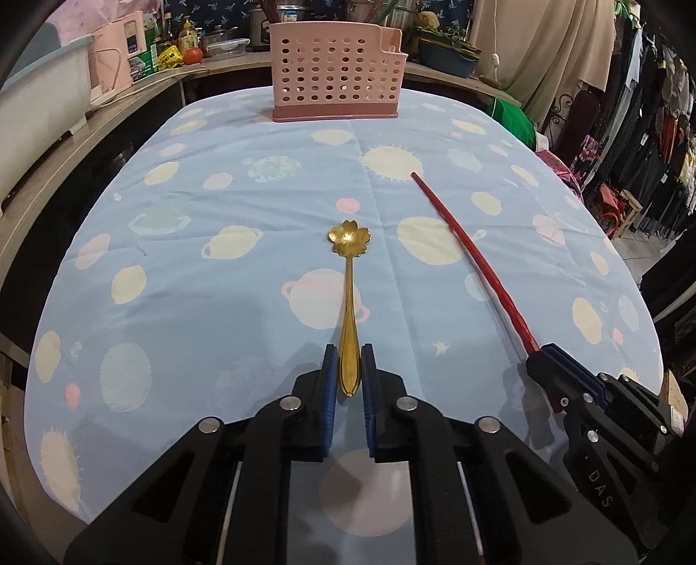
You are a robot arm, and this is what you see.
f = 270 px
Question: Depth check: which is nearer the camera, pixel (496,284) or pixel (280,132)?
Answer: pixel (496,284)

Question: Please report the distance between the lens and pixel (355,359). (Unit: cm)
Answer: 13.5 centimetres

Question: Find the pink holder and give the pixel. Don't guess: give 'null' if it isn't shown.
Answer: (335,70)

